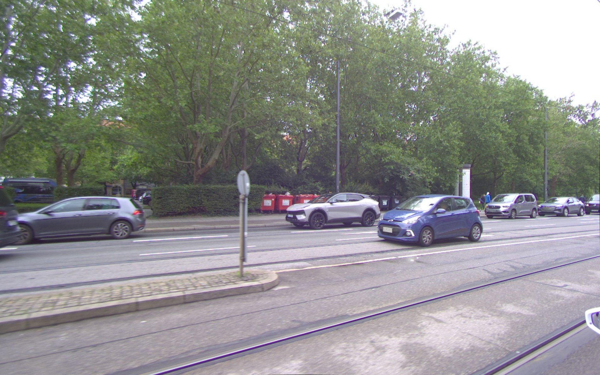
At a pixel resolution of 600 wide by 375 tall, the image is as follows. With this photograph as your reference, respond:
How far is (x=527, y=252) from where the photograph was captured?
7767 millimetres

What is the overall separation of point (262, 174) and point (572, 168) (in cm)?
6520

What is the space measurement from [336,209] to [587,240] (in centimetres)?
890

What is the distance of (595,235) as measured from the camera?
11093mm

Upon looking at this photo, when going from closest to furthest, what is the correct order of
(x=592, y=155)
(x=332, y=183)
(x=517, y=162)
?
(x=332, y=183) < (x=517, y=162) < (x=592, y=155)

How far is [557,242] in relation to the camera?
938 cm

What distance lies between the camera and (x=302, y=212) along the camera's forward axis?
1386 cm

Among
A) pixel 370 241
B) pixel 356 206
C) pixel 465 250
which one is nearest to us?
pixel 465 250

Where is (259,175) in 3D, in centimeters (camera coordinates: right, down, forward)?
(-392, -123, 2794)

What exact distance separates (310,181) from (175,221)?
13290 millimetres

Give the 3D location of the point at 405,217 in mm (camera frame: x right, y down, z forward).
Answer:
(3096, 804, 9203)

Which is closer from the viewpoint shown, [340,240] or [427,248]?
[427,248]

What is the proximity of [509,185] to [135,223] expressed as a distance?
55.0 metres

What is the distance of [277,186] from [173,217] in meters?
10.8

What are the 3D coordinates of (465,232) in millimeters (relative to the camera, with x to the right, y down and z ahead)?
(5289, 1313, 9978)

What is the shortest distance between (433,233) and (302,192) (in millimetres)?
14202

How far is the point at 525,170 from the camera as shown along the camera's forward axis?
1483 inches

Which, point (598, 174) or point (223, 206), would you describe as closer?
point (223, 206)

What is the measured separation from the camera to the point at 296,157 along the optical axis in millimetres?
29801

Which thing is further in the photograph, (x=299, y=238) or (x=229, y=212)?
(x=229, y=212)

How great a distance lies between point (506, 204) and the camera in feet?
71.8

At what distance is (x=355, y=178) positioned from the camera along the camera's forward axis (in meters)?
32.4

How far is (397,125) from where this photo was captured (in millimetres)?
29824
